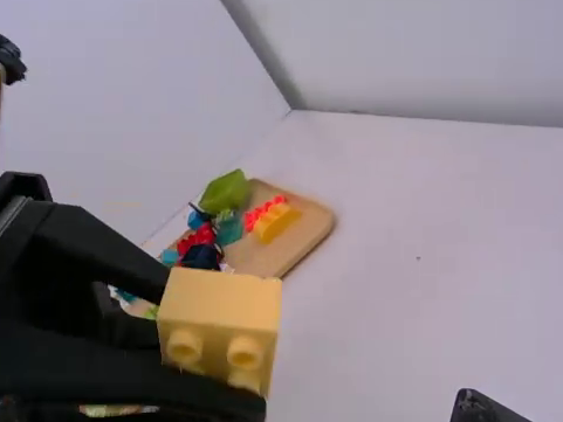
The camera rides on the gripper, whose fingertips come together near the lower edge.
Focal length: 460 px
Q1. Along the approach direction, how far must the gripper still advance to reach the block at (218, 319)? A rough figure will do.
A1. ~3 cm.

